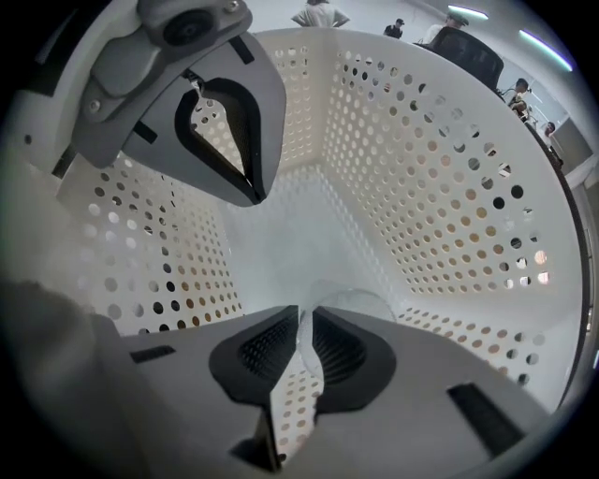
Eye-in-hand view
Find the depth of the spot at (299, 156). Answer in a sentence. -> From where the picture was taken, the spot at (299, 156) is about 236 mm away.
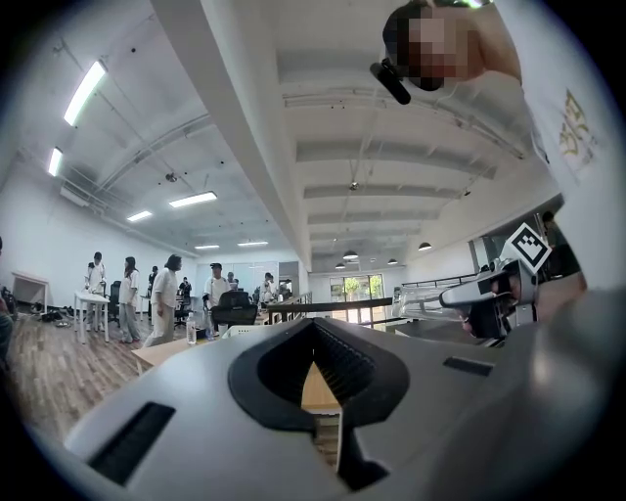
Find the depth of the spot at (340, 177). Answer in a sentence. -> From where the picture was taken, the spot at (340, 177) is about 3462 mm away.
